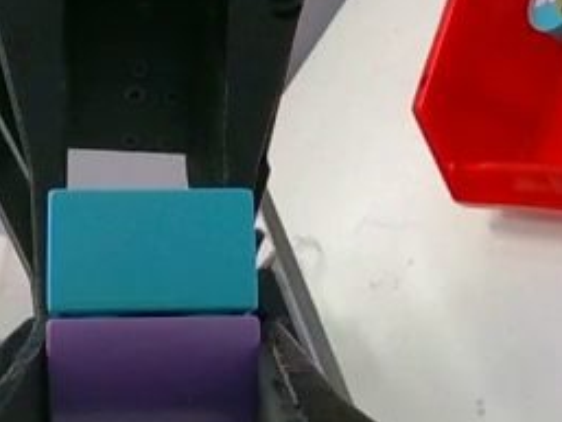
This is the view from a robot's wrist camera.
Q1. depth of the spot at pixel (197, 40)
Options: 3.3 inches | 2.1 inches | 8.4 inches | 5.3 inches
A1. 8.4 inches

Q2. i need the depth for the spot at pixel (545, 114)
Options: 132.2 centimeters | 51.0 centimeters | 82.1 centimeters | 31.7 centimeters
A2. 51.0 centimeters

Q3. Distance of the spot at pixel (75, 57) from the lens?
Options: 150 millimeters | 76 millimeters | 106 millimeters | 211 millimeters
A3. 211 millimeters

